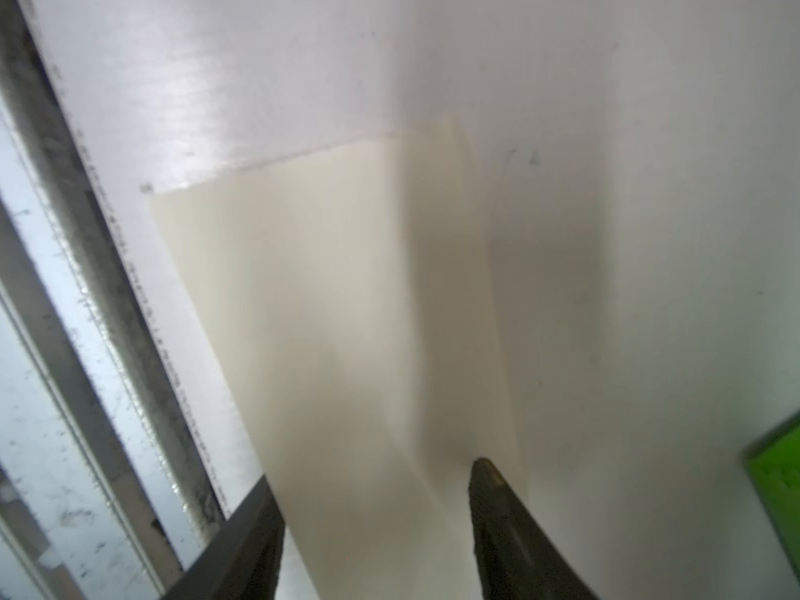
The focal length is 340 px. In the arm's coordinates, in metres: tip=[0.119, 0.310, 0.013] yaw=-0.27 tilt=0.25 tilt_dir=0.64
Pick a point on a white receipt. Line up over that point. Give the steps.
White receipt: at (396, 384)
Spot straight below the gripper: (374, 485)
Error right in the picture ≈ 0.005 m
Error up in the picture ≈ 0.030 m
Picture right, in the arm's axes = (cos(yaw), sin(yaw)) = (cos(-0.27), sin(-0.27)) = (0.964, -0.267)
Picture up, in the arm's axes = (-sin(yaw), cos(yaw)) = (0.267, 0.964)
Move = error right · picture right + error up · picture up = 0.005 · (0.964, -0.267) + 0.030 · (0.267, 0.964) = (0.013, 0.028) m
New position = tip + move = (0.119, 0.310) + (0.013, 0.028) = (0.132, 0.338) m
Distance to move = √(0.013² + 0.028²) = 0.031 m
Lined up before the move (within 0.02 m)? 0.031 ≥ 0.02, so no
